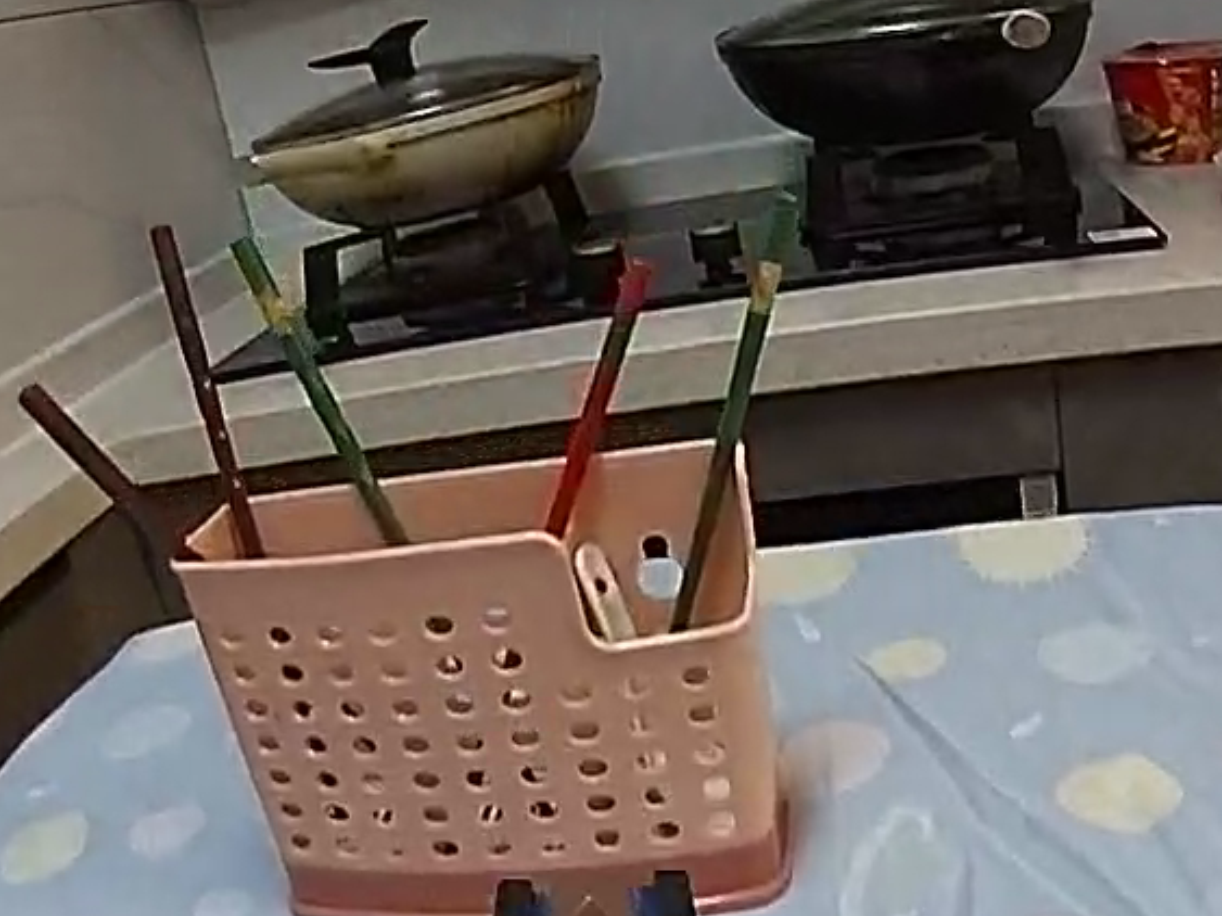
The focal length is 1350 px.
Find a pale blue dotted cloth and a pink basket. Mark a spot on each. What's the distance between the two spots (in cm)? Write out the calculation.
Pale blue dotted cloth: pixel (1199, 901), depth ≈ 39.5 cm
Pink basket: pixel (439, 726), depth ≈ 43.1 cm
Offset across the image ≈ 25.0 cm
Depth offset = 43.1 - 39.5 = 3.6 cm
Distance = √(offset across the image² + depth offset²) = √(25.0² + 3.6²) = 25.3 cm
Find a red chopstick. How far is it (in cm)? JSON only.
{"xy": [571, 480], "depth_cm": 44.5}
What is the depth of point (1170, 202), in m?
1.007
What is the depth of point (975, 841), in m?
0.450
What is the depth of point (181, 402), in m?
1.026
